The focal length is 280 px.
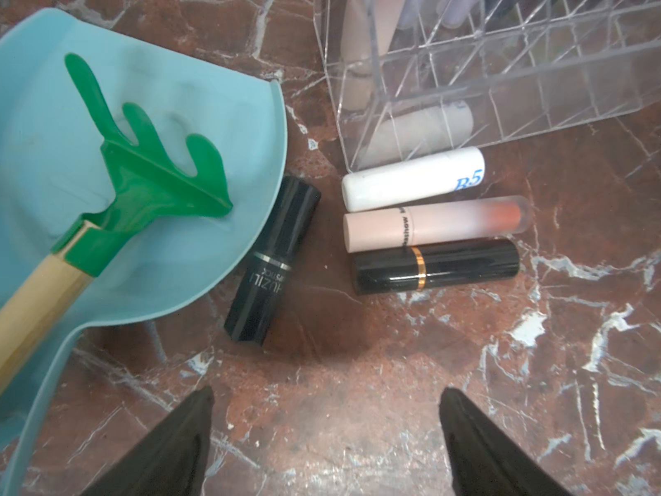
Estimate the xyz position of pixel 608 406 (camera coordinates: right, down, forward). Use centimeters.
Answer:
(14.9, 7.9, 15.3)

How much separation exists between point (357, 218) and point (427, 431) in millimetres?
108

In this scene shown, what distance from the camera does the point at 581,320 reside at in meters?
0.155

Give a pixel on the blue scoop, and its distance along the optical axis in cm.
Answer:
(36, 129), 13.7 cm

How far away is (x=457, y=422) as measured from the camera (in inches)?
3.28

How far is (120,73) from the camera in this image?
0.467 feet

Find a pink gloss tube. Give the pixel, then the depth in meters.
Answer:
(435, 227), 0.135 meters

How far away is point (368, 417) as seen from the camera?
0.469 ft

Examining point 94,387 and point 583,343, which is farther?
point 583,343

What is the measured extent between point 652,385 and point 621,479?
0.049 metres

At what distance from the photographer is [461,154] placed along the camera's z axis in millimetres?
138

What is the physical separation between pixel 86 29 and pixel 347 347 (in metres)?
0.206

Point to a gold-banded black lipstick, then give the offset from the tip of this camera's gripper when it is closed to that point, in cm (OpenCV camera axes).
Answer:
[435, 266], offset (5.1, -4.2, 3.7)

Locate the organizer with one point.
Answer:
(488,107)

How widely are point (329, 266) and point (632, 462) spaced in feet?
0.617

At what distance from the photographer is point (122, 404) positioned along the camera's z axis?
0.134 metres

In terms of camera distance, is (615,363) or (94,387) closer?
(94,387)

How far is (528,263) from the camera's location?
155mm

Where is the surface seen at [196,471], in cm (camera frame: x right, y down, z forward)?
(-4.1, 6.5, 8.5)

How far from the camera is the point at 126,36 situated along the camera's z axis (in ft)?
0.470

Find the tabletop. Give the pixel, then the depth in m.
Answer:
(573, 344), 0.154 m
